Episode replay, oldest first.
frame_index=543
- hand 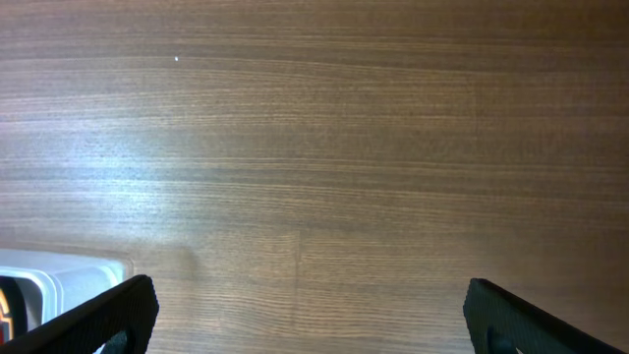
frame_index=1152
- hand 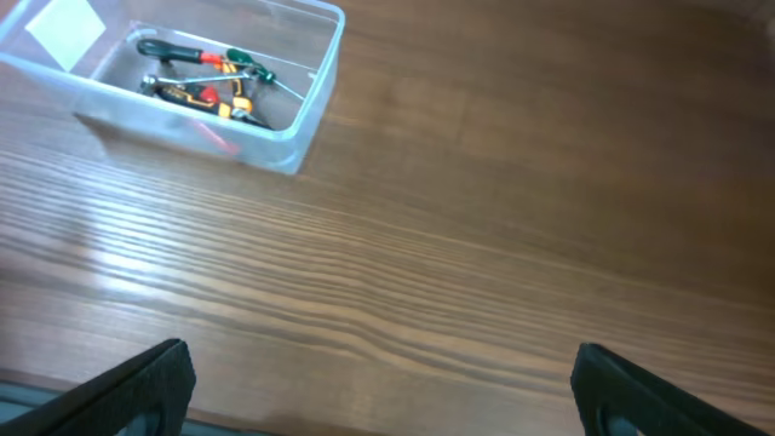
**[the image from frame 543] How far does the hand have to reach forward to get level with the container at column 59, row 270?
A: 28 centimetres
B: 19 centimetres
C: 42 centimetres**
B: 19 centimetres

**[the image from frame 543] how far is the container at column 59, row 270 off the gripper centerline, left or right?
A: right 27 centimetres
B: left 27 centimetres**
B: left 27 centimetres

